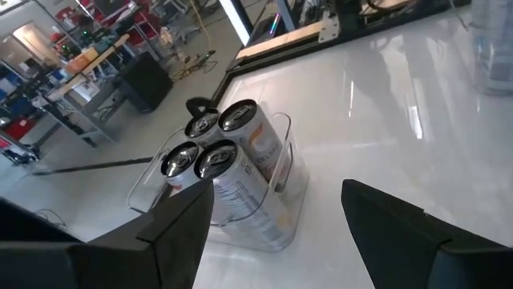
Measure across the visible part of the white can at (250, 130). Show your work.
Actual size ≈ 8.9 cm
Opposite edges: (229, 108), (277, 158)
Apparent size = √((277 - 229)² + (158 - 108)²) = 69 px
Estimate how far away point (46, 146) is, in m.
4.68
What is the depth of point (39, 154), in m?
4.59
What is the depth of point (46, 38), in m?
3.74
